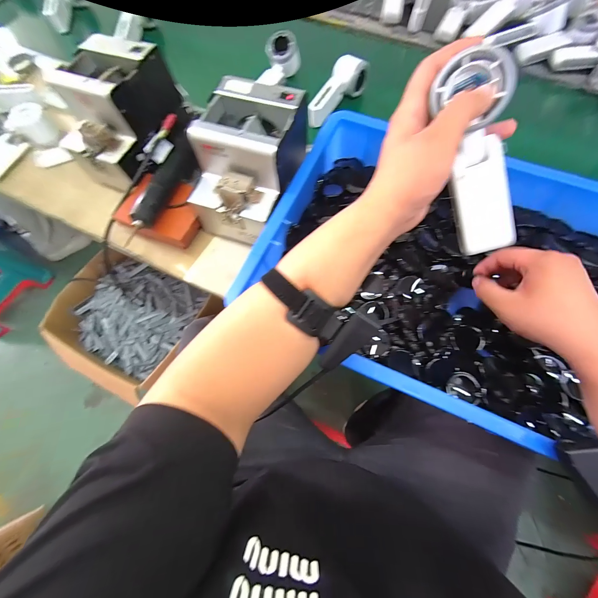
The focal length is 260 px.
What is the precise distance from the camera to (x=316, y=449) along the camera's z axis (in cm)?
43.9

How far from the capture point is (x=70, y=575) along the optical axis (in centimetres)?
14.2

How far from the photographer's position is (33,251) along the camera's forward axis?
114.7 cm

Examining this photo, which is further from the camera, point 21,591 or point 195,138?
point 195,138

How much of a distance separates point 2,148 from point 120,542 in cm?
73.2

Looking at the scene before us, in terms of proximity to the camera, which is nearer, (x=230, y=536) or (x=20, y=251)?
(x=230, y=536)

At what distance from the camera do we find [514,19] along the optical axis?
607mm

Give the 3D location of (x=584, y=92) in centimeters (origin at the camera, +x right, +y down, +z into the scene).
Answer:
(62.1, -44.9, 57.3)

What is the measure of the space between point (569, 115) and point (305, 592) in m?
0.975

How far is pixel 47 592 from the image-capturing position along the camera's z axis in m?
0.136

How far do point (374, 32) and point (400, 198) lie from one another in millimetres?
731

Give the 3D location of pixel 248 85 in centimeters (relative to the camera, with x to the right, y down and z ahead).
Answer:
(-6.9, -29.6, 36.9)

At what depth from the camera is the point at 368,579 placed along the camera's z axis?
204 mm

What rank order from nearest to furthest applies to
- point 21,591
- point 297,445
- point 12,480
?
point 21,591
point 297,445
point 12,480

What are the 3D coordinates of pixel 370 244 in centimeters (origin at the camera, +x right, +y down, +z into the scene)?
(6.5, -4.9, 23.8)

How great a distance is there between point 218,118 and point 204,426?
1.350 feet

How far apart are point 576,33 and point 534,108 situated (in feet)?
0.440

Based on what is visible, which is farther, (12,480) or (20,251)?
(20,251)

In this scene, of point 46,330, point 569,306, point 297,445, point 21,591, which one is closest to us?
point 21,591

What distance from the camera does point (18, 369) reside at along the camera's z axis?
1074 mm

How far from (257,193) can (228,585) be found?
1.335 feet

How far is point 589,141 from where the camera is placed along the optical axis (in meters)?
0.602

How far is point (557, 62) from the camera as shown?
1.889 ft
